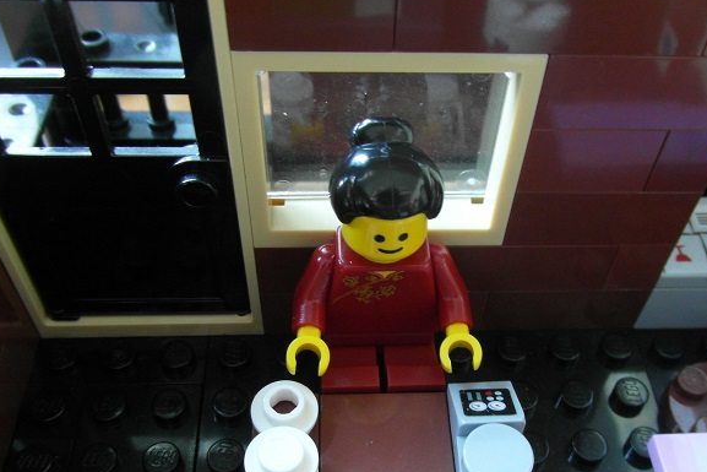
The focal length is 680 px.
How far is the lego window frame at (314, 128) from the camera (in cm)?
8.1
